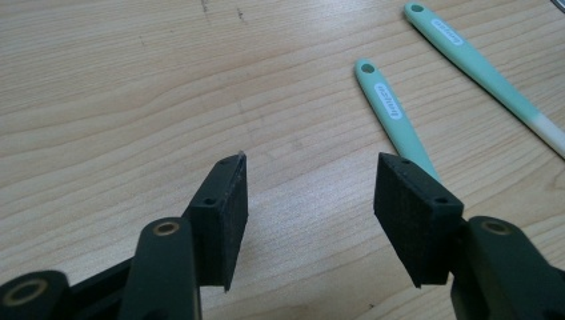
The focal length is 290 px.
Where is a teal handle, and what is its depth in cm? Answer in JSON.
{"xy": [387, 108], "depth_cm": 15.3}
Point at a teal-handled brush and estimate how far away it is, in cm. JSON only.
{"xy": [448, 42], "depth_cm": 17.5}
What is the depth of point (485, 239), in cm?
6.1
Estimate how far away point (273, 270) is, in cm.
12.4
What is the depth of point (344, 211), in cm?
13.6
